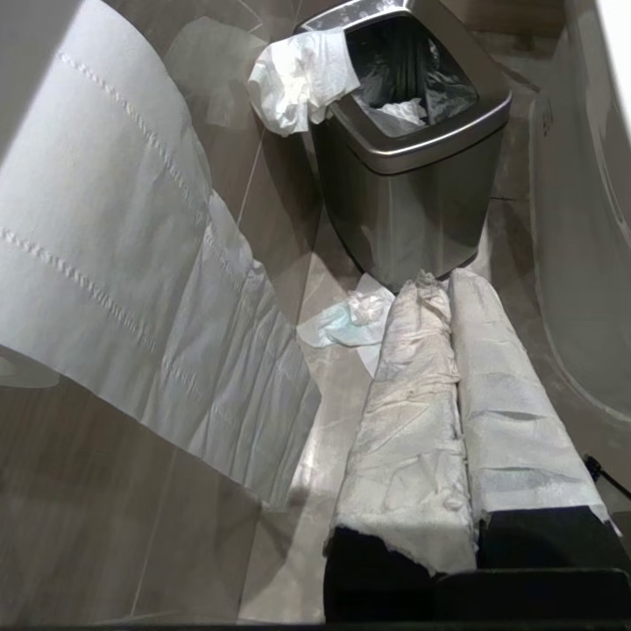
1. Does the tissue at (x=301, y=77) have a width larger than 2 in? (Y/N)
Y.
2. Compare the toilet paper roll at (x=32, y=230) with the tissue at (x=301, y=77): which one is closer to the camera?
The toilet paper roll.
